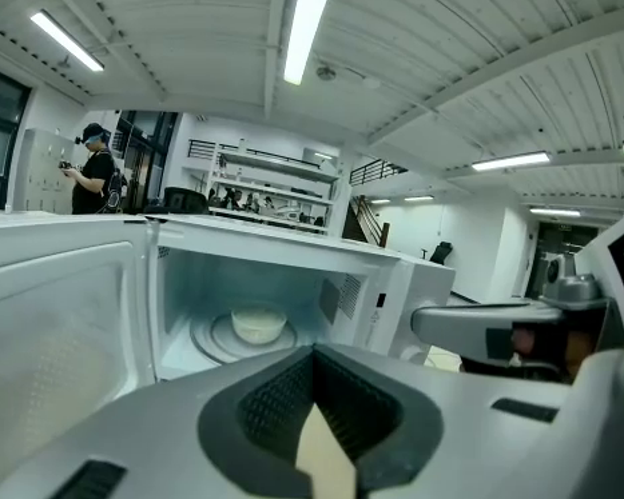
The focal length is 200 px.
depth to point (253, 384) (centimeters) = 6.5
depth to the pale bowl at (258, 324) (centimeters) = 33.1
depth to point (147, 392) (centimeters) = 5.0
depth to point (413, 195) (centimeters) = 536.1
